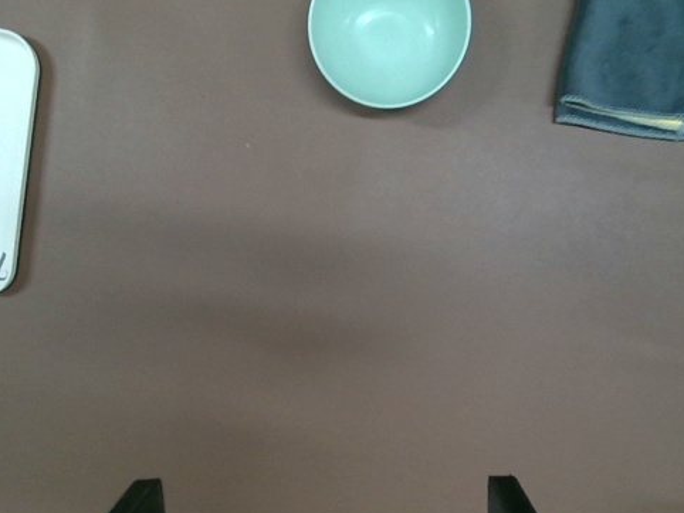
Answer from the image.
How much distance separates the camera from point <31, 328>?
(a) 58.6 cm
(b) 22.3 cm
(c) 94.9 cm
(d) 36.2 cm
(a)
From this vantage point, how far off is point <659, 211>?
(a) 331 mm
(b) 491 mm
(b)
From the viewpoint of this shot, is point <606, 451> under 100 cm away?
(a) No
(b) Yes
(b)
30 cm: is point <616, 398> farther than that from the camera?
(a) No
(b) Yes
(b)
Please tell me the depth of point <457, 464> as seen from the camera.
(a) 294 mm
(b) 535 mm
(b)
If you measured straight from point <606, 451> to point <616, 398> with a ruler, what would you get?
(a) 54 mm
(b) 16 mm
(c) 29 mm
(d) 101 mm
(a)
